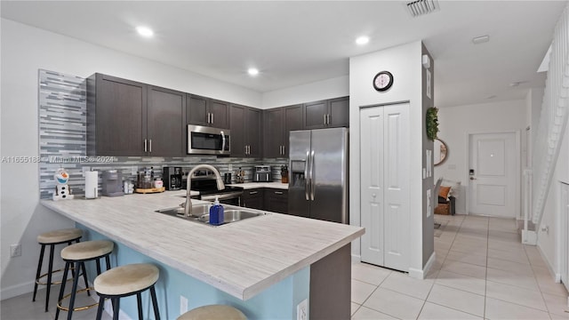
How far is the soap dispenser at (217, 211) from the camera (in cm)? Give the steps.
Opposite edges: (216, 197), (216, 225)
True size ≈ 19.0 cm
Apparent size = 225 - 197 = 28 px
Focal length ≈ 270 px
Depth = focal length · true size / apparent size = 270 · 19.0 / 28 = 183.2 cm
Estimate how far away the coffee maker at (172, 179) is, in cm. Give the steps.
Opposite edges: (172, 166), (172, 190)
True size ≈ 33.8 cm
Apparent size = 190 - 166 = 24 px
Depth = focal length · true size / apparent size = 270 · 33.8 / 24 = 380.2 cm
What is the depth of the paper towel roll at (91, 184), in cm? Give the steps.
Opposite edges: (91, 170), (91, 198)
True size ≈ 29.8 cm
Apparent size = 198 - 170 = 28 px
Depth = focal length · true size / apparent size = 270 · 29.8 / 28 = 287.4 cm
